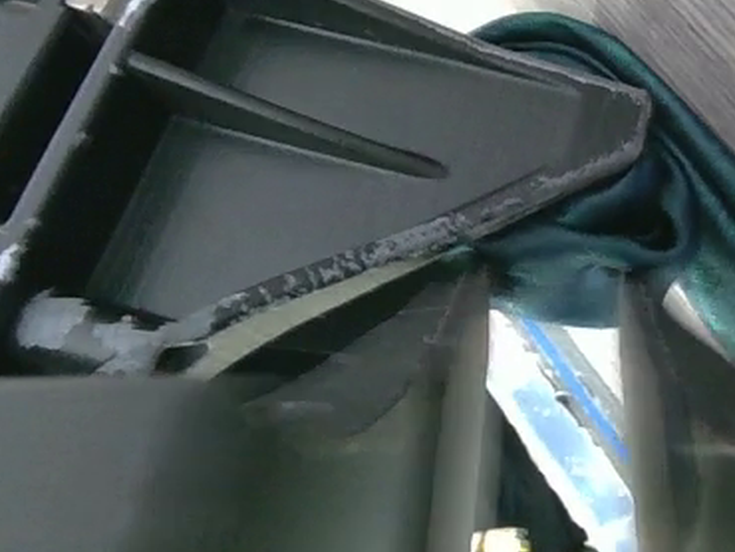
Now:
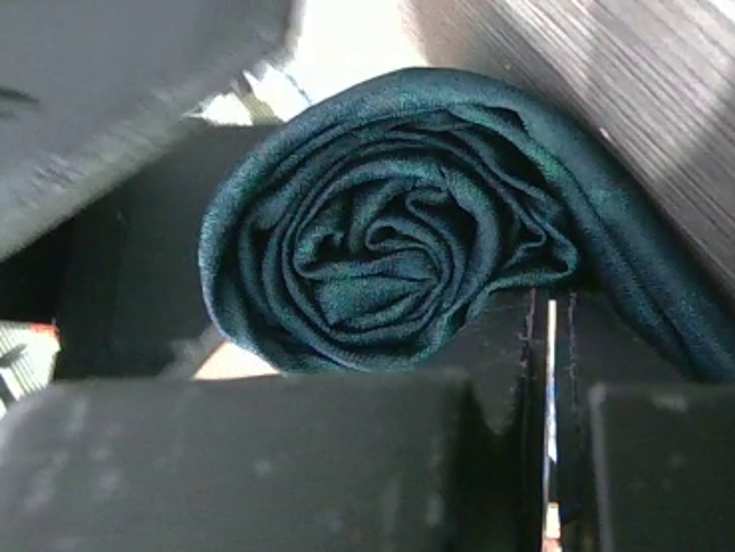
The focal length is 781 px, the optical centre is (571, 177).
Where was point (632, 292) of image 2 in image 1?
on the gripper
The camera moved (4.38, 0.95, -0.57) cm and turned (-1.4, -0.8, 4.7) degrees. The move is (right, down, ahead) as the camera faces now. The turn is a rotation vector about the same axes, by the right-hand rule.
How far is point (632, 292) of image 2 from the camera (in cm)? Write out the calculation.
Same point in image 1: it moves with the camera, so can't triangulate
Depth by eye ≈ 10.3 cm
